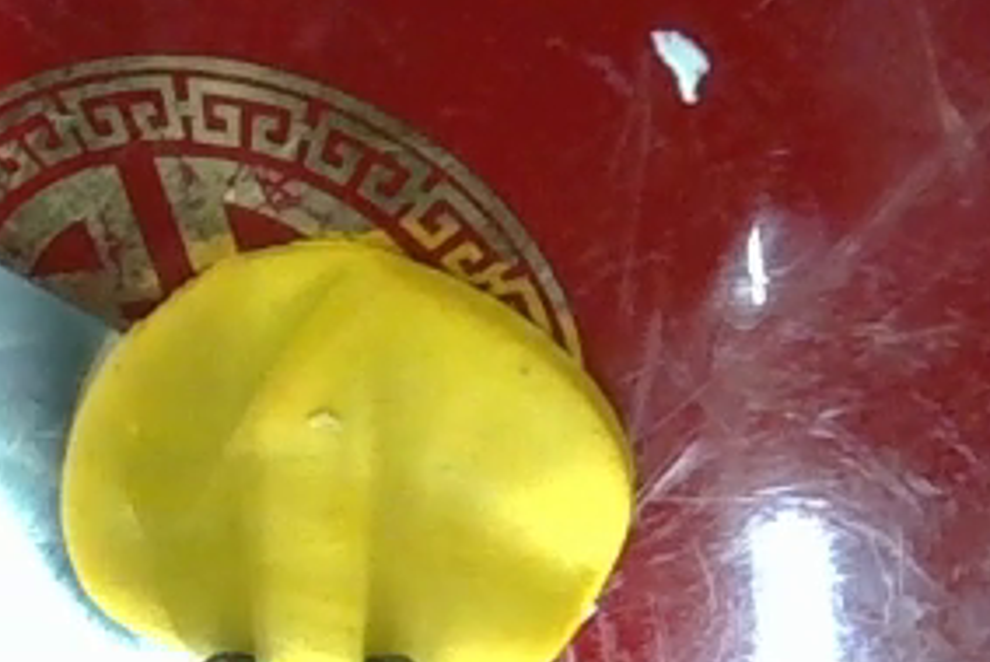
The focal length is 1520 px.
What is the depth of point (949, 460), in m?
0.137
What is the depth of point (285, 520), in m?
0.138
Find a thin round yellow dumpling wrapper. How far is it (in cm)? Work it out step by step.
Location: (348, 457)
Edge pixels: (94, 378), (608, 573)
Span in the image = √((608 - 94)² + (573 - 378)²) = 550 px
Physical span ≈ 5.1 cm
Distance from the camera = focal length × physical span / span in the image = 1520 × 5.1 / 550 = 14.1 cm
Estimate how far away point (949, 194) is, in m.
0.119
